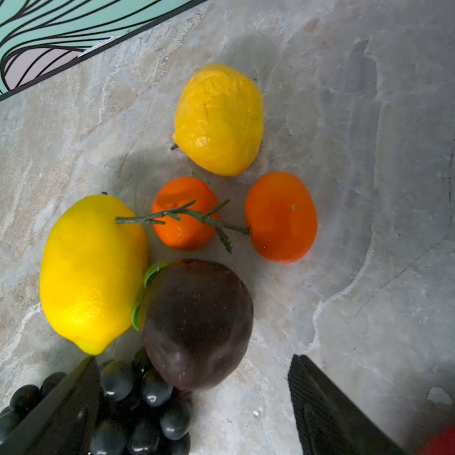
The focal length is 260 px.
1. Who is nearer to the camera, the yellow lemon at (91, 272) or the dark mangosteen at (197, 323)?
The dark mangosteen.
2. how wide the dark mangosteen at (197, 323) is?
2.1 in.
